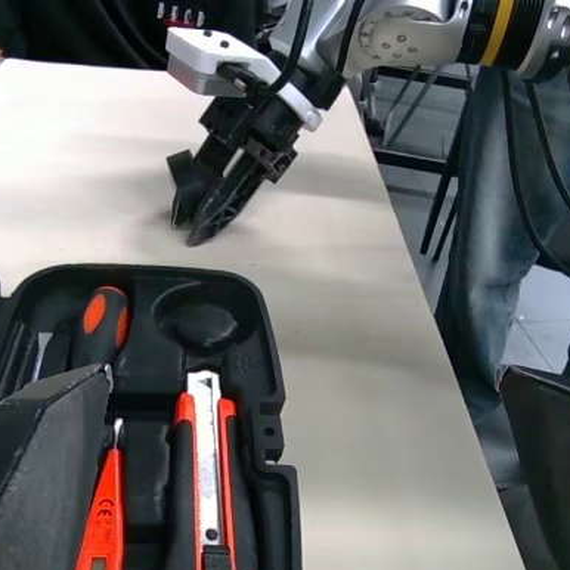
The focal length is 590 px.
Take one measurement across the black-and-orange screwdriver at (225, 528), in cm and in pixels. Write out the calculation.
True size ≈ 3.4 cm
Edge pixels: (172, 525), (255, 531)
Size in pixels = √((255 - 172)² + (531 - 525)²) = 83 px
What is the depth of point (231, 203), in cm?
40.5
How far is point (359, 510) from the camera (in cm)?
27.5
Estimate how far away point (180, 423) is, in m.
0.273
